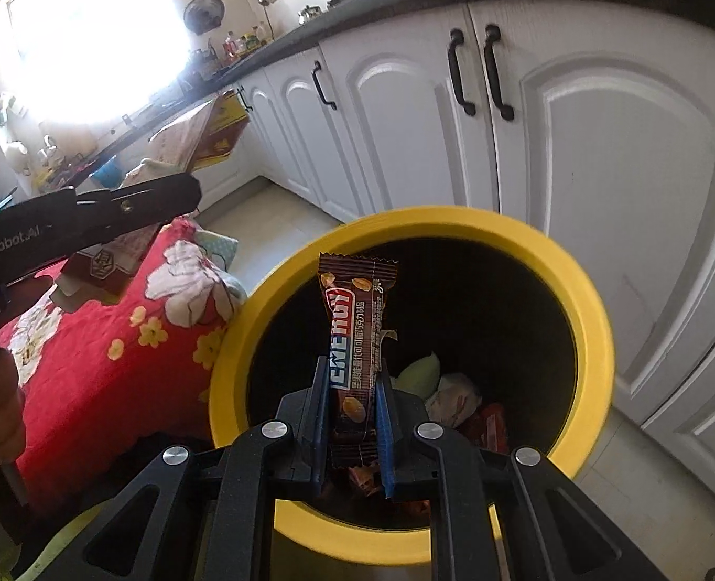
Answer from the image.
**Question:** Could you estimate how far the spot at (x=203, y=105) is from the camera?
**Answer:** roughly 13.0 cm

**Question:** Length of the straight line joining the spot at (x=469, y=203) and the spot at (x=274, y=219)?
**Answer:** roughly 114.3 cm

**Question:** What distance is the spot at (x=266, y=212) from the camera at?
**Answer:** roughly 155.1 cm

